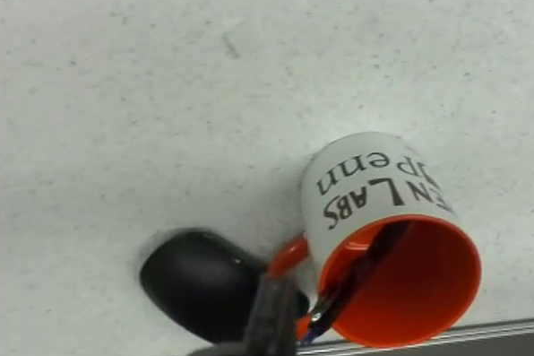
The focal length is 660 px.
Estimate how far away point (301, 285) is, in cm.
43.7
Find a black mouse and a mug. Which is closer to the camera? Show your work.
Black mouse: pixel (202, 273), depth: about 40.0 cm
Mug: pixel (369, 187), depth: about 33.4 cm
Compare the depths: 33.4 < 40.0
Answer: mug
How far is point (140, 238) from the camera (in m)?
0.41
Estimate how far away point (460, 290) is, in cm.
34.5
